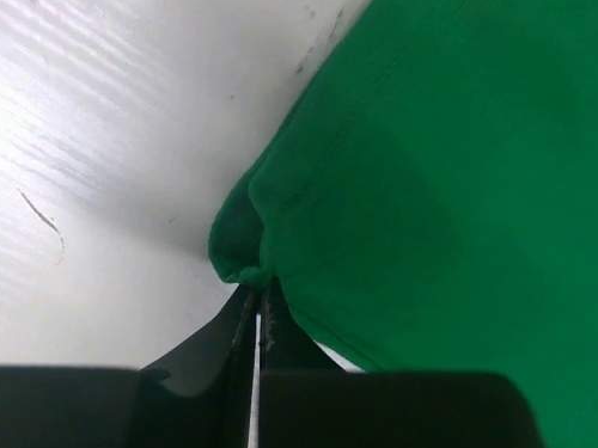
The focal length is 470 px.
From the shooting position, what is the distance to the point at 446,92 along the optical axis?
136 mm

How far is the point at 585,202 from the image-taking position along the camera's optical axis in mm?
162

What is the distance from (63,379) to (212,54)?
0.105 m

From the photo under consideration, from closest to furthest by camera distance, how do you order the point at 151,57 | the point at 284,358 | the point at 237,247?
the point at 284,358 < the point at 151,57 < the point at 237,247

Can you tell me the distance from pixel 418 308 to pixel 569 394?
0.309 ft

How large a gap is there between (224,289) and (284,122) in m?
0.059

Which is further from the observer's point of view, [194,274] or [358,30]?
[194,274]

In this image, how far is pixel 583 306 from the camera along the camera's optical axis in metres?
0.184

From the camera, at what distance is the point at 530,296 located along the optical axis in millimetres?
177

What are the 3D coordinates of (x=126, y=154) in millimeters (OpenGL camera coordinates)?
(-49, 20, -130)

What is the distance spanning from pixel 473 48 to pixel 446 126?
2.2 centimetres

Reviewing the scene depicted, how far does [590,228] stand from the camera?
167 mm

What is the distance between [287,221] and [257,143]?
26 mm

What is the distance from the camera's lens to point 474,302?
0.173 metres

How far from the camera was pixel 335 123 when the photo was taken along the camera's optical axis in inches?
5.31

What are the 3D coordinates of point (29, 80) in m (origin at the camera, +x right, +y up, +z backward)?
(-0.070, 0.037, -0.118)

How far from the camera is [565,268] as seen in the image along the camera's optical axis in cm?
17.3

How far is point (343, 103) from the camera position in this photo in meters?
0.133

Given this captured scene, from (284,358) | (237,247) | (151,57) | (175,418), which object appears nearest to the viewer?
(175,418)

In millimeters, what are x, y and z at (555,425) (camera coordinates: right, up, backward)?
(116, -92, -215)

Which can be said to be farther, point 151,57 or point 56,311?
point 56,311

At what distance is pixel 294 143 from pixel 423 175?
0.042 metres

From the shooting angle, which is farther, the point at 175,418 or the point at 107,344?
the point at 107,344
